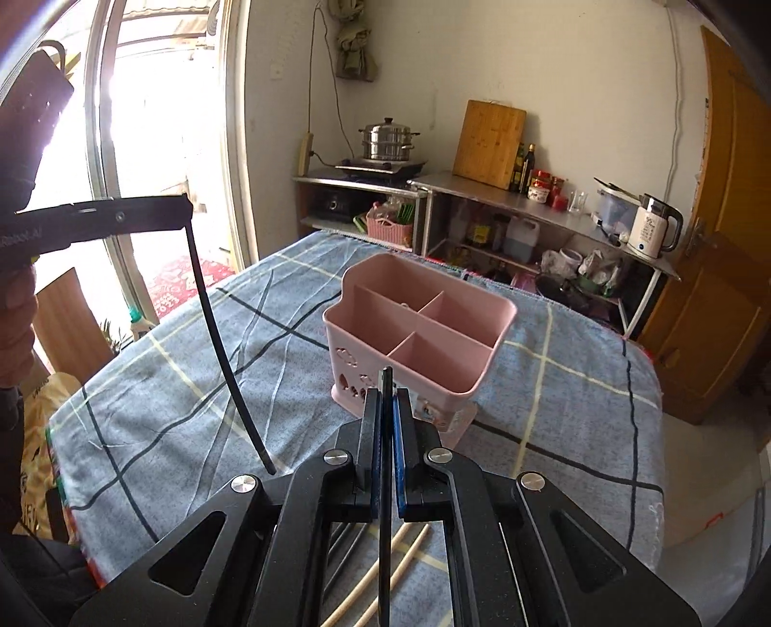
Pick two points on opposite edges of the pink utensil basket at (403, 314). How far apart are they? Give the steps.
Real size ≈ 15.1 cm
Edge pixels: (324, 313), (483, 378)
Apparent size = √((483 - 324)² + (378 - 313)²) = 172 px
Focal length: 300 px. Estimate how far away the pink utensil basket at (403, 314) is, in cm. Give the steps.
Depth = focal length × real size / apparent size = 300 × 15.1 / 172 = 26.3 cm
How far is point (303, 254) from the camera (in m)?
0.590
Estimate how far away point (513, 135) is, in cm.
111.5
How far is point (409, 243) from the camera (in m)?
1.300
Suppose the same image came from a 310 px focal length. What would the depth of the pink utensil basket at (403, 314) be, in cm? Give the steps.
Depth = focal length × real size / apparent size = 310 × 15.1 / 172 = 27.2 cm
